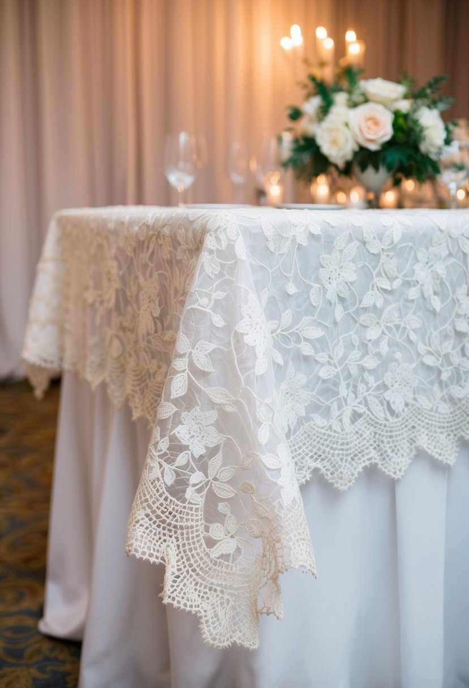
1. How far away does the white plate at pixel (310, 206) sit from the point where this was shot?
275.3 cm
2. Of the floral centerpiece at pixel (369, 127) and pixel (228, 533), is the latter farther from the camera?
no
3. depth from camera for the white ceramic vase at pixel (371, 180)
327.2 cm
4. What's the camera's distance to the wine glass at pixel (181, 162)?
318.1 cm
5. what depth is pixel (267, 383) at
222.7 cm
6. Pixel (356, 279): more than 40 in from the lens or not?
yes
